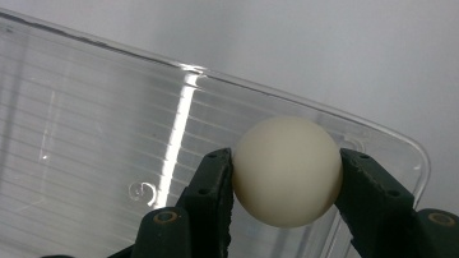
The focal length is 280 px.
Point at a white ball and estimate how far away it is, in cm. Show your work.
Position in the image: (286, 156)
Edges: (233, 171), (342, 171)
Size in pixels = 342 - 233 = 109 px
Actual size ~ 3.3 cm
Distance from the camera = focal length * actual size / size in pixels = 280 * 3.3 / 109 = 8.5 cm
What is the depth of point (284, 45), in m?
0.169
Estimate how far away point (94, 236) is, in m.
0.199
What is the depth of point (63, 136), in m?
0.191
